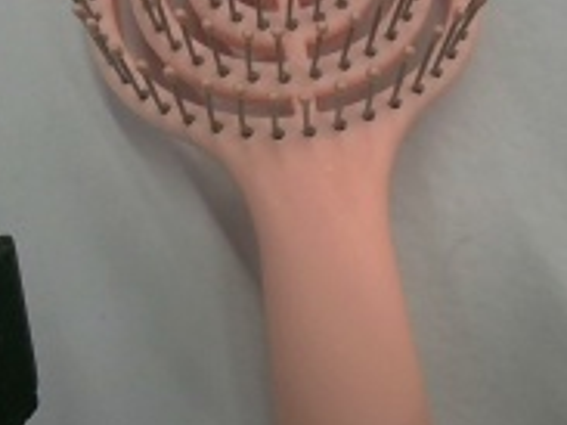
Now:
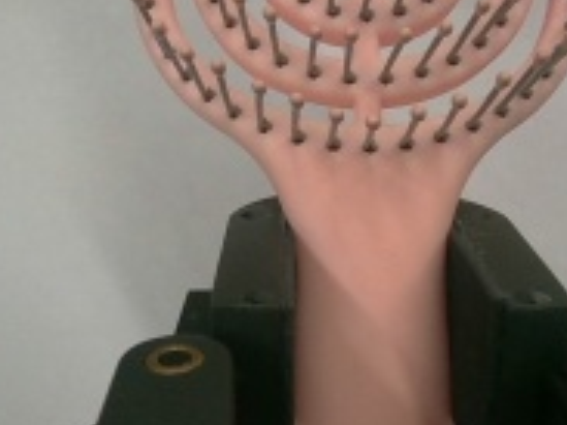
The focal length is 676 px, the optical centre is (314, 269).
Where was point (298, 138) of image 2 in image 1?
moved
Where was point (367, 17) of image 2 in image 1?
moved
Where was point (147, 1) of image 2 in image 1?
moved
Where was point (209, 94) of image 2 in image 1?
moved
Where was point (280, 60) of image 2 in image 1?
moved
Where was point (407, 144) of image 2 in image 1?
moved
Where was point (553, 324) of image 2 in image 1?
on the gripper
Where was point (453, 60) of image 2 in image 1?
moved
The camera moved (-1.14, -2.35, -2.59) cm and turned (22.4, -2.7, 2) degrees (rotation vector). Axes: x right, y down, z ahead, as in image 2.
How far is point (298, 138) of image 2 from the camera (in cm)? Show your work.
In image 1: it moved, so can't triangulate
Estimated depth ~ 9.7 cm
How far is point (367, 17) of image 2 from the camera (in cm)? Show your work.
In image 1: it moved, so can't triangulate
Estimated depth ~ 9.4 cm
